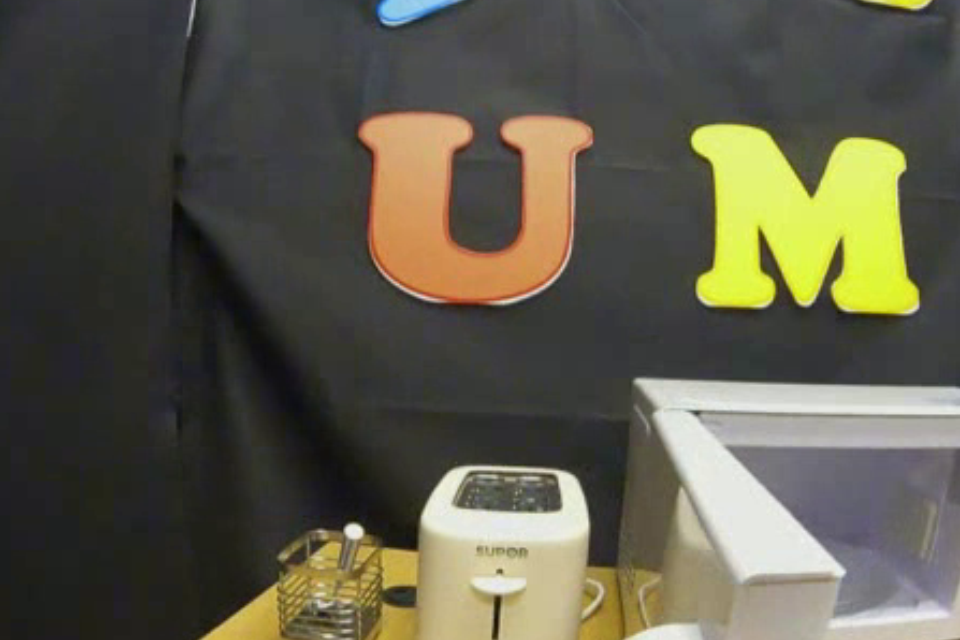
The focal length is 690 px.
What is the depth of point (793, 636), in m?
0.151
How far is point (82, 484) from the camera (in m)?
0.708
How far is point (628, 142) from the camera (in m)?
0.854
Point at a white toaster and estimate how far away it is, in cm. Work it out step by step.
Position in the image: (510, 514)
Opposite edges: (418, 578), (583, 586)
Size in pixels = sqrt((583 - 418)^2 + (586 - 578)^2) = 165 px
Actual size: about 11.0 cm
Depth = focal length * actual size / size in pixels = 690 * 11.0 / 165 = 46.0 cm
